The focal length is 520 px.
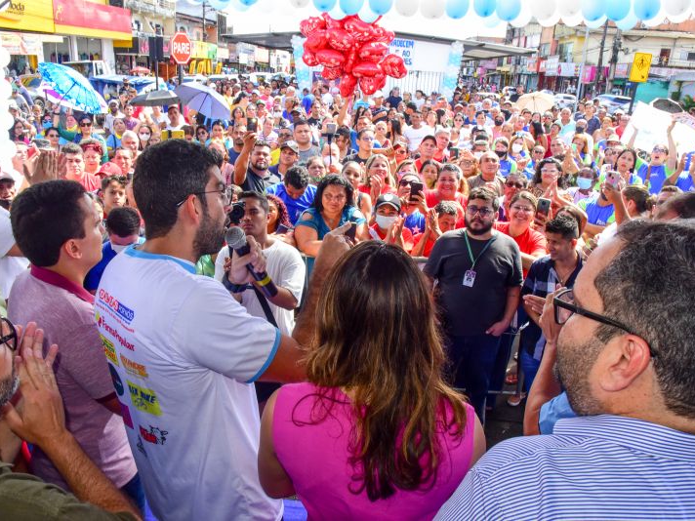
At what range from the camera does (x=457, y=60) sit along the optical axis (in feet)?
68.8

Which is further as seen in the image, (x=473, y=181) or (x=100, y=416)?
(x=473, y=181)

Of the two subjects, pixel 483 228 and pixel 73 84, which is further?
pixel 73 84

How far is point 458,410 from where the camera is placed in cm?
133

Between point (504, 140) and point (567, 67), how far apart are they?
37.7 m

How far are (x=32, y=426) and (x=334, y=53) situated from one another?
28.3ft

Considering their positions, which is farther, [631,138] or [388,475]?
[631,138]

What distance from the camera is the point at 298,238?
4.34 meters

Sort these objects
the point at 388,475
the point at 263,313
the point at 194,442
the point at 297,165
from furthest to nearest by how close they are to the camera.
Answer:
the point at 297,165
the point at 263,313
the point at 194,442
the point at 388,475

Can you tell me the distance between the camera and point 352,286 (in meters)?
1.39

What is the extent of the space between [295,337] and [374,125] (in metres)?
8.82

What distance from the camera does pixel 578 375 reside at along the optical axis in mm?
1113

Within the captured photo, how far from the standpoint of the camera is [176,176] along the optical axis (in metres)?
1.68

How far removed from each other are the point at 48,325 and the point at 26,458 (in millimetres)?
446

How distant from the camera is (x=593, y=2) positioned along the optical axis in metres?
7.37

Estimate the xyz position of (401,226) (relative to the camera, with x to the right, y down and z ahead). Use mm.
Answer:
(426, -265, 4077)

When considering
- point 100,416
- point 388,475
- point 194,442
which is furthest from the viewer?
point 100,416

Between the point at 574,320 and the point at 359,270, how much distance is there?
545 mm

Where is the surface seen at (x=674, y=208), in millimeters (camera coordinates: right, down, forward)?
(1875, -299, 2990)

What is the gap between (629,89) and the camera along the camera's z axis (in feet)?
128

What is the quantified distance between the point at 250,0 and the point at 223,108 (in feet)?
9.99

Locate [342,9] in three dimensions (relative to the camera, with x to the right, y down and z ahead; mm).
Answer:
(-82, -3809, 7836)

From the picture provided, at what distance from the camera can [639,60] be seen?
13.2 meters
